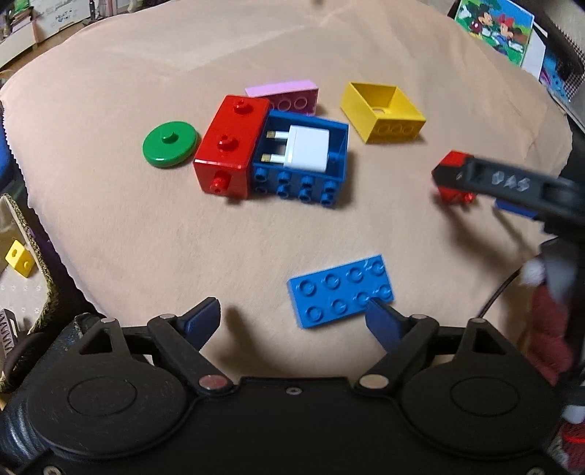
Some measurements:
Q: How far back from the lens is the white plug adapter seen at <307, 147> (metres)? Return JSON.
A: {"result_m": 0.177}
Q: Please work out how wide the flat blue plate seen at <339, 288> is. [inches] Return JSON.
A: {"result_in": 1.3}
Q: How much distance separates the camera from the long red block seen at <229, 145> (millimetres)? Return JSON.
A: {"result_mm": 164}
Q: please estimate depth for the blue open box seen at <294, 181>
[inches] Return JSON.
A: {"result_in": 7.2}
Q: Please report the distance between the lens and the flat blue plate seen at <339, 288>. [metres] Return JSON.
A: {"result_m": 0.172}
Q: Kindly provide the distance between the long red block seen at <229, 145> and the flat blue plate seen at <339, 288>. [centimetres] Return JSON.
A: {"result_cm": 11.6}
